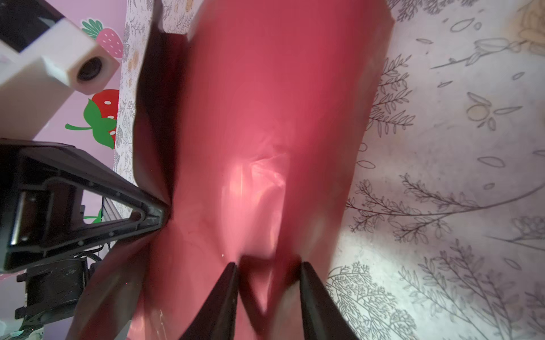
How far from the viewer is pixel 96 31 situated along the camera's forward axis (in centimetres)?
49.6

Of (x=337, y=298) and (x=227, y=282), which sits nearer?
(x=227, y=282)

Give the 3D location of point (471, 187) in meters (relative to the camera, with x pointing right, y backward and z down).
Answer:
(0.103, -0.097, 0.011)

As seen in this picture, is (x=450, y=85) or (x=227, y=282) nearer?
(x=227, y=282)

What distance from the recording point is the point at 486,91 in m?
0.094

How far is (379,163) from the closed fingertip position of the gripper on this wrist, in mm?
93

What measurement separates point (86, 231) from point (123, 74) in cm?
51.2

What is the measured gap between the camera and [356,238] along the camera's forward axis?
0.131 meters

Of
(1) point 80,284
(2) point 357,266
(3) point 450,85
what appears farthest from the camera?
(1) point 80,284

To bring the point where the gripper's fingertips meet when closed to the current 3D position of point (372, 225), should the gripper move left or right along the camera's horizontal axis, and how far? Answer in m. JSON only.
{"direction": "right", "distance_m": 0.068}

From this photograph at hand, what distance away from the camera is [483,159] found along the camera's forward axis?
0.094 meters

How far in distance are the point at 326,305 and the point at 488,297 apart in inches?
3.62

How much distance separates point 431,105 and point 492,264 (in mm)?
80

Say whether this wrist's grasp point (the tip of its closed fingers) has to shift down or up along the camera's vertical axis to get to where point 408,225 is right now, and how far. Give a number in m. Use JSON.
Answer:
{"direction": "up", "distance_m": 0.017}

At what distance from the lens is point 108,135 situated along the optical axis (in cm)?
56.9

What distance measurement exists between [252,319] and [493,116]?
0.148 m

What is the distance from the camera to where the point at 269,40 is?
0.077m

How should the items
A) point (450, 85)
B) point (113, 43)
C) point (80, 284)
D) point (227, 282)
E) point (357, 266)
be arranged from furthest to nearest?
point (113, 43)
point (80, 284)
point (357, 266)
point (450, 85)
point (227, 282)

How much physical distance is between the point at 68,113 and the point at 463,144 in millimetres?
753

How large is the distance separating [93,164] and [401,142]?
0.204 meters

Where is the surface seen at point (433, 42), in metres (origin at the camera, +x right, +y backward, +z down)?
(0.092, -0.107, -0.065)

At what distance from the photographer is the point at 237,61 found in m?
0.082

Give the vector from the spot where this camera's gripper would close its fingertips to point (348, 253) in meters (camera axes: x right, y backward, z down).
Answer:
(0.057, -0.039, 0.007)

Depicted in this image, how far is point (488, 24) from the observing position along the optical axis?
9.4 cm

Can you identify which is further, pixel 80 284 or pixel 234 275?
pixel 80 284

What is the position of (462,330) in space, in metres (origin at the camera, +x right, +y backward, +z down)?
(0.099, -0.098, 0.080)

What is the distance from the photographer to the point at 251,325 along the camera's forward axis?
0.091 metres
